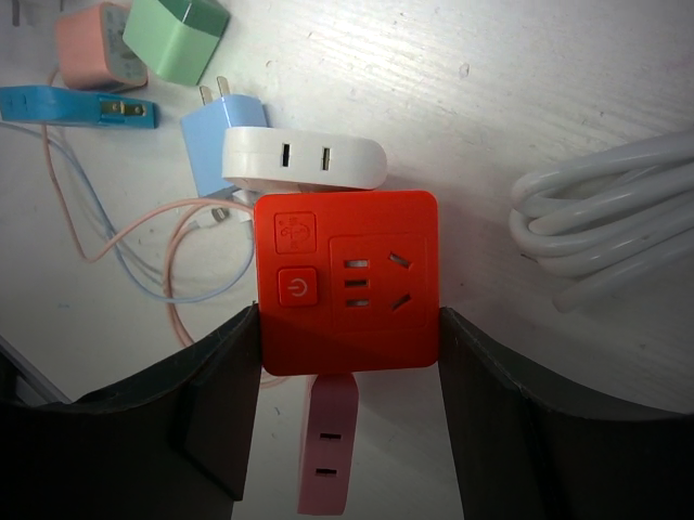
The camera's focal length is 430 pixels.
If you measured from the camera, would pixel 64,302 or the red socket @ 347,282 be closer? the red socket @ 347,282
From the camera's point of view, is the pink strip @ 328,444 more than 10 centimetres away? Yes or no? yes
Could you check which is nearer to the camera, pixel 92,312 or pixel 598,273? pixel 598,273
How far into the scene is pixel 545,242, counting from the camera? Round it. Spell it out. fifteen centimetres
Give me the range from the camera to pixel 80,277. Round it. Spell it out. thirty-two centimetres
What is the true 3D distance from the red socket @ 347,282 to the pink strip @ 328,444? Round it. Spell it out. five centimetres
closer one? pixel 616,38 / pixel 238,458 pixel 238,458
